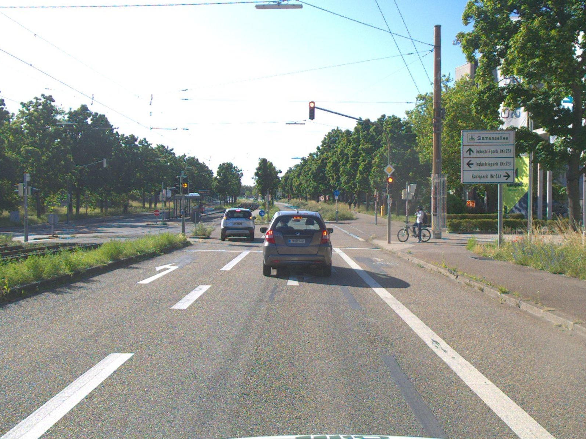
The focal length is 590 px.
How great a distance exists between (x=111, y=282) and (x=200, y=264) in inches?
172

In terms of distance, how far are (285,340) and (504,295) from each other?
5.59 metres

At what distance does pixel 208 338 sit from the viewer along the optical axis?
7164 mm

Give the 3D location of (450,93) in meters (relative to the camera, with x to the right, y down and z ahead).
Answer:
(18.20, -13.94, 67.69)

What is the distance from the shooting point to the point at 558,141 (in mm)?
22567

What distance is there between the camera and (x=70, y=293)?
10968 millimetres

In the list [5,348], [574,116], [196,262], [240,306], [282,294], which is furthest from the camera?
[574,116]

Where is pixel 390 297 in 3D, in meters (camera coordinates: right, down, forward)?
(1.79, 1.36, 10.77)

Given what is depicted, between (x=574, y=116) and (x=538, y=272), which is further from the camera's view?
(x=574, y=116)

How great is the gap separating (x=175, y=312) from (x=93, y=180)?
7321 centimetres

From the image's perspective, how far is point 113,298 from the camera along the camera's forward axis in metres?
10.2

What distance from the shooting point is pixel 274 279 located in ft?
44.2

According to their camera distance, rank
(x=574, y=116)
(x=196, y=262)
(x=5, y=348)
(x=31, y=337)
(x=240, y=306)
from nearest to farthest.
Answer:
1. (x=5, y=348)
2. (x=31, y=337)
3. (x=240, y=306)
4. (x=196, y=262)
5. (x=574, y=116)

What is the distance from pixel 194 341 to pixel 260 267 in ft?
30.1

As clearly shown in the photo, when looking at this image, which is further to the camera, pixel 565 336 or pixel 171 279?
pixel 171 279

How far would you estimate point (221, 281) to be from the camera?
12857 millimetres

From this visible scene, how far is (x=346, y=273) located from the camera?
590 inches

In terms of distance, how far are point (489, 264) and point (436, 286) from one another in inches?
198

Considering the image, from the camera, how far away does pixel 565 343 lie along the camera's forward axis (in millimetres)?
7052

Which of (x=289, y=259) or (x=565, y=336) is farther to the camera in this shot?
(x=289, y=259)

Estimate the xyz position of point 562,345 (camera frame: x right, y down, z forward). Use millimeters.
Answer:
(3211, 1435, 6972)

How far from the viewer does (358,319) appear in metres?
8.45

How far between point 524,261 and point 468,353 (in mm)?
11546
